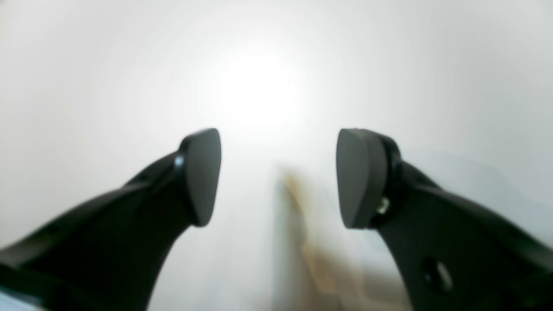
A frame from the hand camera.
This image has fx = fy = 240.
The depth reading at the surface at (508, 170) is 5 inches.
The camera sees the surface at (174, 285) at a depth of 8 inches.
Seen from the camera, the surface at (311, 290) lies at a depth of 6 inches.
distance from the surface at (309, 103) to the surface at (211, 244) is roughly 5 inches
